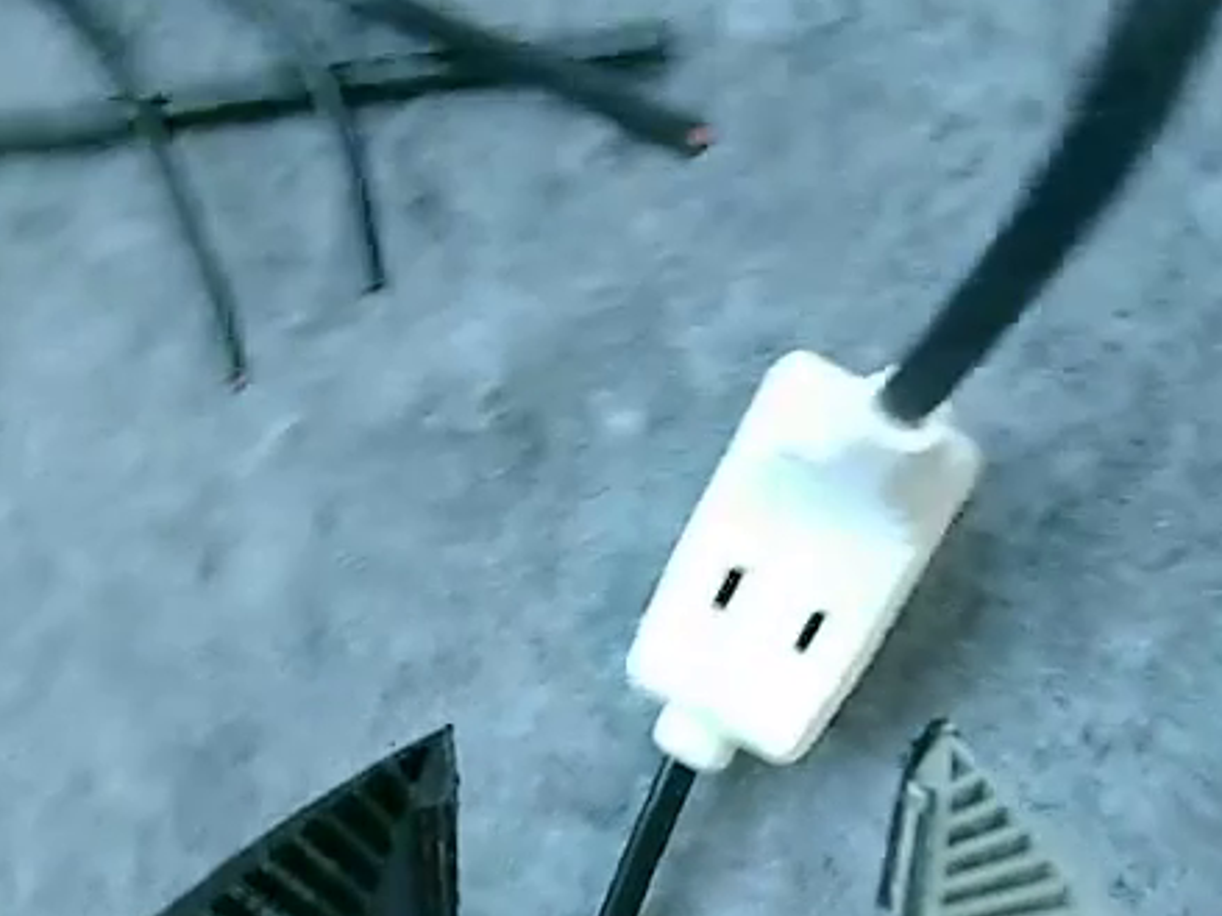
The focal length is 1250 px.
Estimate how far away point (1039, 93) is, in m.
0.161
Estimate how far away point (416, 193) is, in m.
0.184
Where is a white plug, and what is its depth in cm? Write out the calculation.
Pixel: (816, 527)
Endpoints: (689, 521), (890, 628)
Apparent size = √((890 − 689)² + (628 − 521)²) = 228 px
Actual size ≈ 2.9 cm
Distance from the camera = focal length × actual size ÷ apparent size = 1250 × 2.9 ÷ 228 = 15.9 cm
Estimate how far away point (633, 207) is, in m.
0.177
